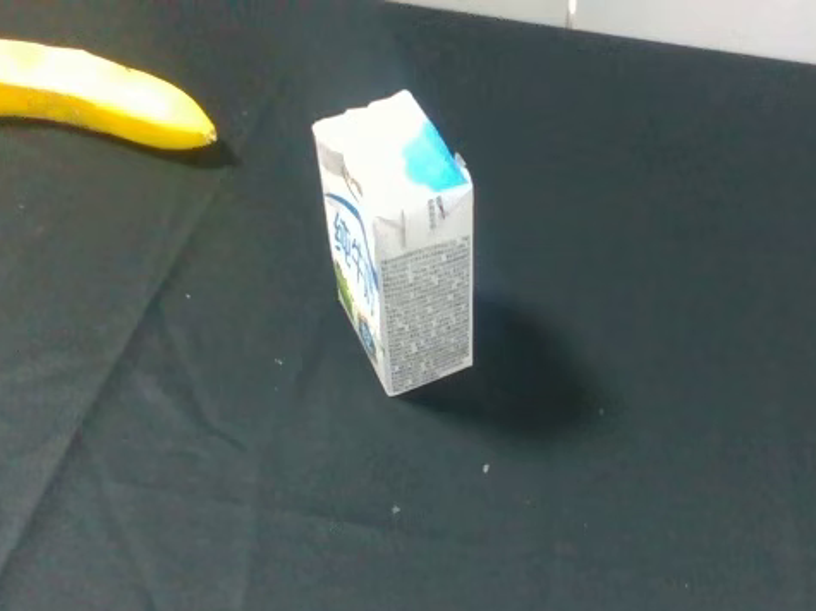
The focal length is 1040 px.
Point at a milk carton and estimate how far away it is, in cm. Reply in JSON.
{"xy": [394, 241], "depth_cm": 38.7}
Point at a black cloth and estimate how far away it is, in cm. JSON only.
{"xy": [763, 517], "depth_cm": 44.3}
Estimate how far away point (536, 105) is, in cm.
59.9
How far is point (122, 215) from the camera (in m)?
0.523
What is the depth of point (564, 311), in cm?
50.6
